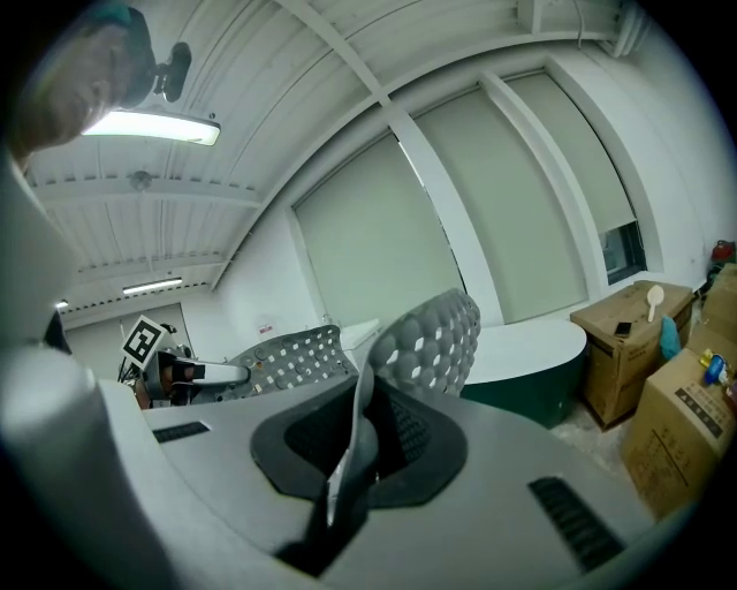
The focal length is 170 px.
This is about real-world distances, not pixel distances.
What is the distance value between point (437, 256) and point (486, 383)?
106.8cm

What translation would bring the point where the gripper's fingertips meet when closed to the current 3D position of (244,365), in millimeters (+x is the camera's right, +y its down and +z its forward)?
(-179, 58, 110)

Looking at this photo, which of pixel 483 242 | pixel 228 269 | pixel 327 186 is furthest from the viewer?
pixel 228 269

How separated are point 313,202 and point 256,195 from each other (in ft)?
2.71

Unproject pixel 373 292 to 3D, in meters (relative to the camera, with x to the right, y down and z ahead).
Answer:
(0.047, 0.005, 1.771)

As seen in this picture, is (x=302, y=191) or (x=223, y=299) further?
(x=223, y=299)

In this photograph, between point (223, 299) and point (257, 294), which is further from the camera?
point (223, 299)

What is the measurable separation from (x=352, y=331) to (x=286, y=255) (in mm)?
1359

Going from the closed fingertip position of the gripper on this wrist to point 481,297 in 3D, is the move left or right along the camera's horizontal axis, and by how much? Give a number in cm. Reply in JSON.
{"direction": "right", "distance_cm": 85.8}

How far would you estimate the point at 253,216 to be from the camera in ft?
6.93

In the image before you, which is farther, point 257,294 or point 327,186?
point 257,294

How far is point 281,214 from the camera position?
206.7 centimetres

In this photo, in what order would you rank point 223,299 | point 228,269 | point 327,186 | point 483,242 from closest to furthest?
point 483,242, point 327,186, point 228,269, point 223,299

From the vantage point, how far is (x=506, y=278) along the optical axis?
1181 millimetres

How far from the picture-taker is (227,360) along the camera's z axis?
3663mm

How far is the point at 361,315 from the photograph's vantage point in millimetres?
1893

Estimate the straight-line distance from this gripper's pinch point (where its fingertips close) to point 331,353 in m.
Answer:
0.26

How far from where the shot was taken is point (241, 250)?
2756 millimetres

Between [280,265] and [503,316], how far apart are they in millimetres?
2588

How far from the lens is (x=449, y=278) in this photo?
1403 millimetres

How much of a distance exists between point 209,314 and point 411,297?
511.3 centimetres

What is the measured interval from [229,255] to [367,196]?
9.472ft

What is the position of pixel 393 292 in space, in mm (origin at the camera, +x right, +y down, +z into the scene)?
(234, 5, 1673)

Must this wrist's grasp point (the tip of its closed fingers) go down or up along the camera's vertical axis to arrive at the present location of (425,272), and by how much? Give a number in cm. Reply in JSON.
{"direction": "up", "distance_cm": 22.3}

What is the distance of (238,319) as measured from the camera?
3254mm

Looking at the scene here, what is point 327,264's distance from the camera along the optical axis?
200.7cm

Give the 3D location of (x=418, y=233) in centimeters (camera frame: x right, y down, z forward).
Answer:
(43.9, -51.7, 146.9)
